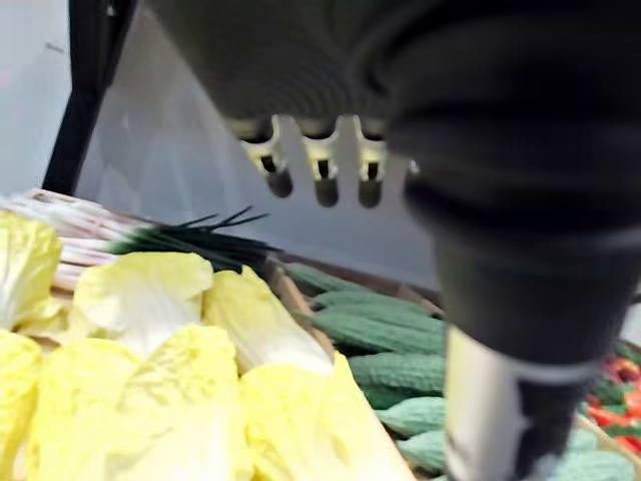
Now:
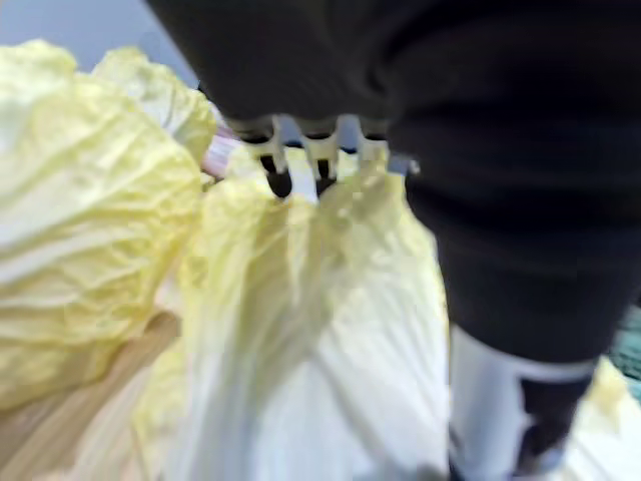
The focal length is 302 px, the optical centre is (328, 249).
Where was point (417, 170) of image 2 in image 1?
on the gripper
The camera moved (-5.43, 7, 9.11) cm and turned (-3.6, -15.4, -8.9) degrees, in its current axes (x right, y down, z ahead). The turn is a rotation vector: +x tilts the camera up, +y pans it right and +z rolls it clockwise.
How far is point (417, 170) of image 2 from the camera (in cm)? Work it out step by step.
Match in image 1: it moves with the camera, so can't triangulate
Estimated depth ≈ 6.1 cm
